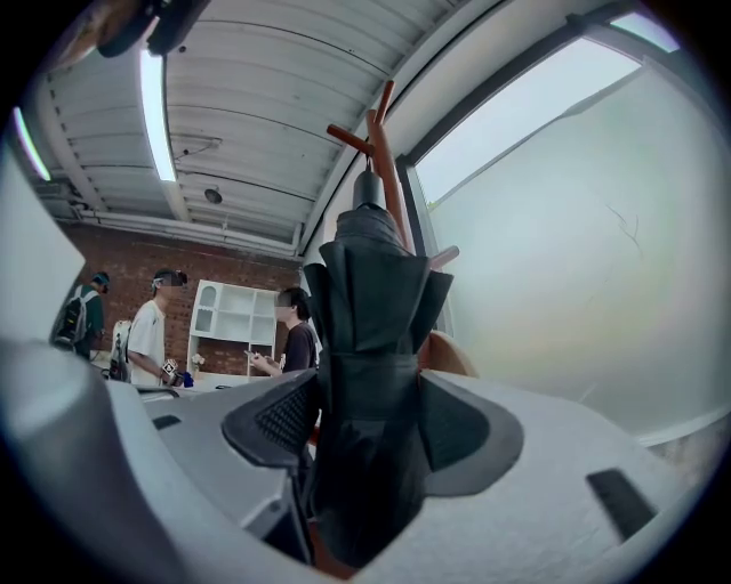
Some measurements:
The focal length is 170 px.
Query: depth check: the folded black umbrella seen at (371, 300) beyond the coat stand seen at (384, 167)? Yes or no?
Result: no
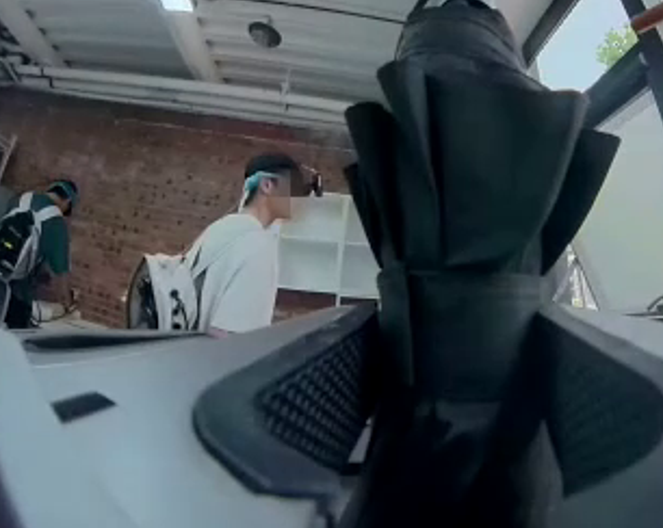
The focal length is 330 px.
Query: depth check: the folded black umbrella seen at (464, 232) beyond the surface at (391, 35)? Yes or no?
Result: no
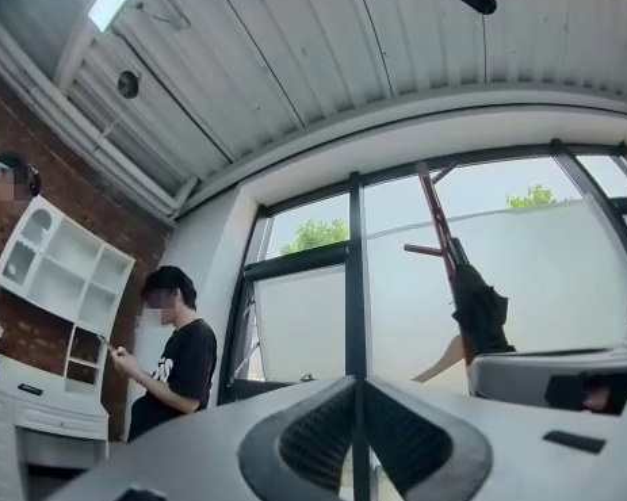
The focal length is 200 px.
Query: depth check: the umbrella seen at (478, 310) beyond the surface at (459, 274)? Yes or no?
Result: no
